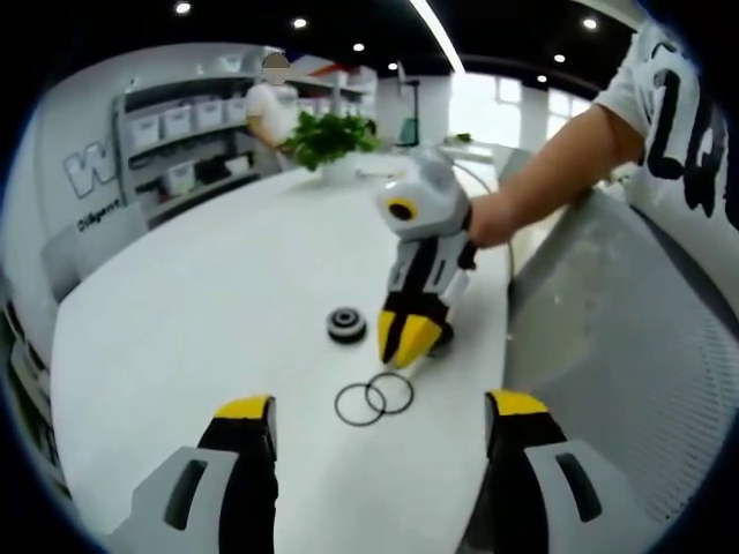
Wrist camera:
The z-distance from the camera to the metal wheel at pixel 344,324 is 25.3 cm.
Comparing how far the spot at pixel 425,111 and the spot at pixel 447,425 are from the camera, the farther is the spot at pixel 425,111.
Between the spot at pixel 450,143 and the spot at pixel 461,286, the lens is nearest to the spot at pixel 461,286.
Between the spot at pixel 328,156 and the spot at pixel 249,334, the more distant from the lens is the spot at pixel 328,156.
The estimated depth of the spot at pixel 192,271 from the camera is 39.0 cm.
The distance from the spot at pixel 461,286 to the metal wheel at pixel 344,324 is 12.5 cm.
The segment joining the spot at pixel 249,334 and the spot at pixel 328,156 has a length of 74.0 cm.
